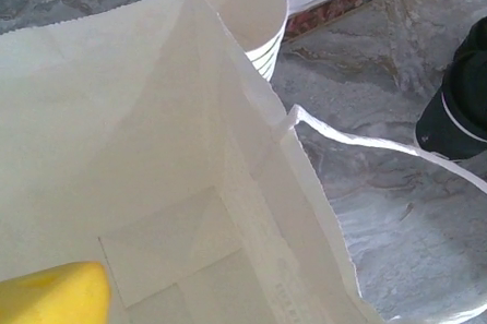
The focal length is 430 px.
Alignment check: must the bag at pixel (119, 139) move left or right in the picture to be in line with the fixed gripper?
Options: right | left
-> right
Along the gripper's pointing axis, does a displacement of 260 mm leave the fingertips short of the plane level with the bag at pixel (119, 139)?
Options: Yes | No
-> No
